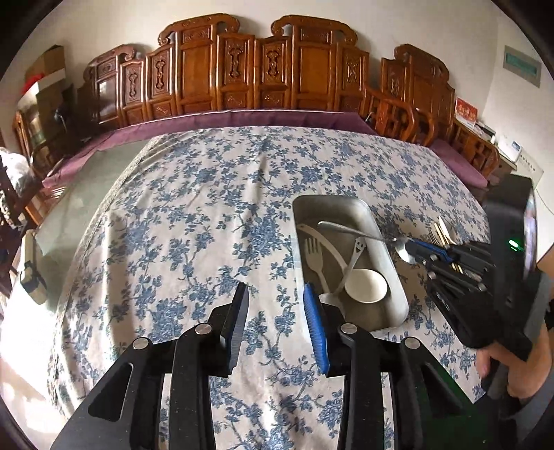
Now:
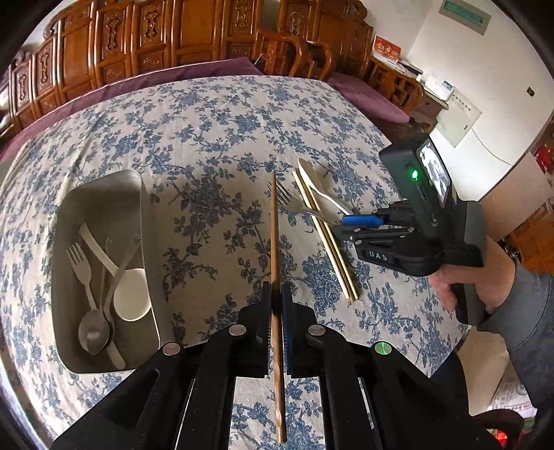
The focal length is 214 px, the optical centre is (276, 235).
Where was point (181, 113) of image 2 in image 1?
[347, 160]
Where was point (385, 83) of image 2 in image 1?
[467, 147]
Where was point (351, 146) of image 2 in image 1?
[460, 209]
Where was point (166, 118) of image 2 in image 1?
[336, 162]
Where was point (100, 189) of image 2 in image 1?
[327, 203]
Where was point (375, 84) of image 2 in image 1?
[458, 147]
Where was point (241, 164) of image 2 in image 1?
[405, 213]
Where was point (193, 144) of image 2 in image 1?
[369, 190]
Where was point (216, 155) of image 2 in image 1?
[388, 202]
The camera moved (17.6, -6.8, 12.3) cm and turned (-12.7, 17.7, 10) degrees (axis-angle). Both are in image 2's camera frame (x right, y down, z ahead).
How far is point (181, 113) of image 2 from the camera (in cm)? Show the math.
Match in image 1: (347, 160)
Lens distortion: too large to triangulate
Depth ≈ 34.9 cm
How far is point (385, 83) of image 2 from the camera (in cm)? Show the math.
Match in image 1: (467, 147)
Lens distortion: too large to triangulate
Depth ≈ 99.1 cm
